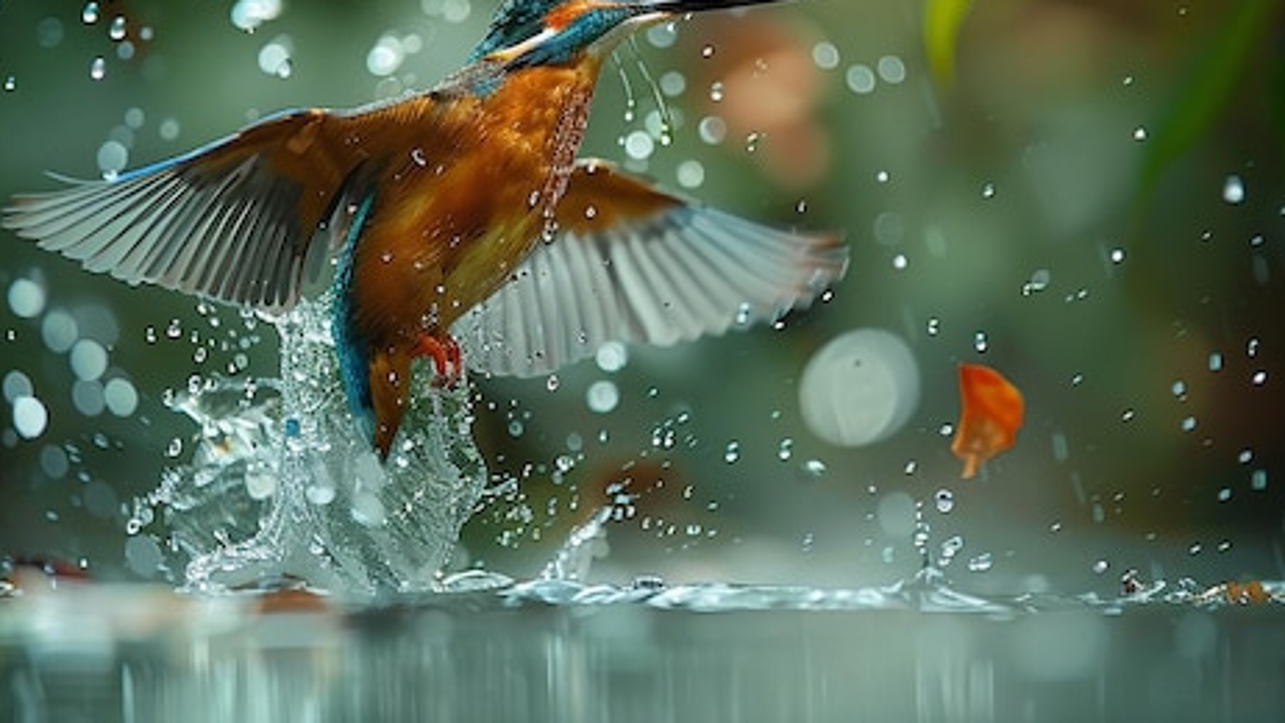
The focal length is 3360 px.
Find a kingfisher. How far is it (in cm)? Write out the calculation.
Position in the image: (454, 207)
Opposite edges: (4, 223), (838, 240)
Size in the image = sqrt((838 - 4)**2 + (240 - 223)**2) = 834 px
Actual size ~ 17.0 cm
Distance from the camera = focal length * actual size / size in the image = 3360 * 17.0 / 834 = 68.5 cm
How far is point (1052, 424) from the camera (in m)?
0.934
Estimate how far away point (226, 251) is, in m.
0.686
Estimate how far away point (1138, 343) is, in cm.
94.4
